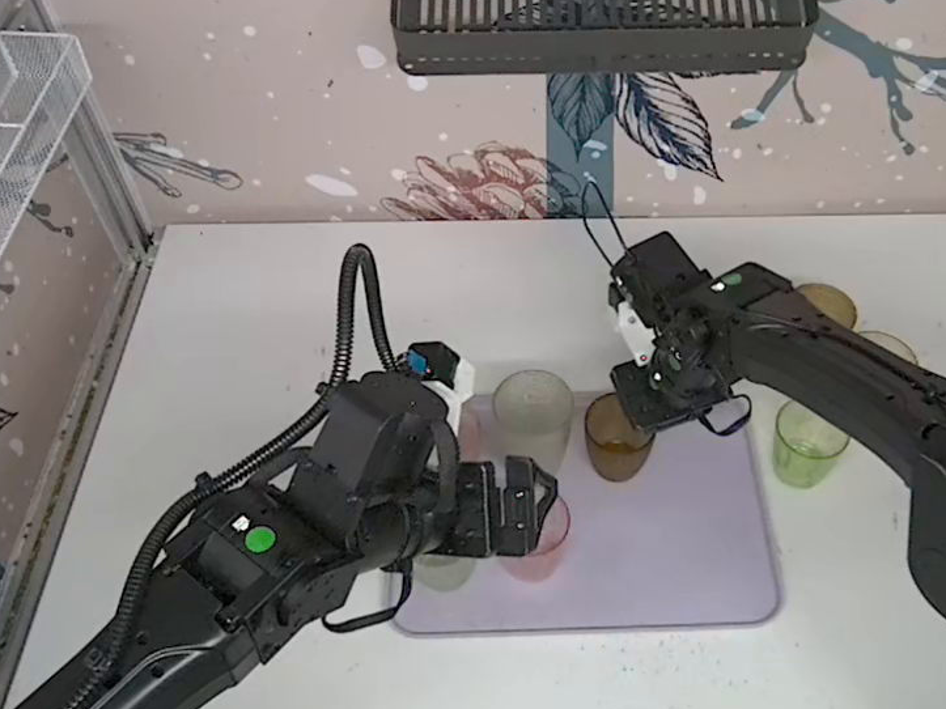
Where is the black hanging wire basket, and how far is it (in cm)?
(458, 9), 94.7 cm
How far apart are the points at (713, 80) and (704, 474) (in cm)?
46.1
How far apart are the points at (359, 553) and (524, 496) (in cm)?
14.0
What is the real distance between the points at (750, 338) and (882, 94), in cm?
58.7
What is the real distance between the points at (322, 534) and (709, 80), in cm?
76.9
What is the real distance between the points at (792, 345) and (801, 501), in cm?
37.4
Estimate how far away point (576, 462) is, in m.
1.00
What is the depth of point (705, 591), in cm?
91.0
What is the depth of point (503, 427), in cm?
93.8
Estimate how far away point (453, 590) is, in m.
0.91
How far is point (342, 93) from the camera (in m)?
1.12
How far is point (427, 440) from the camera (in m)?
0.56
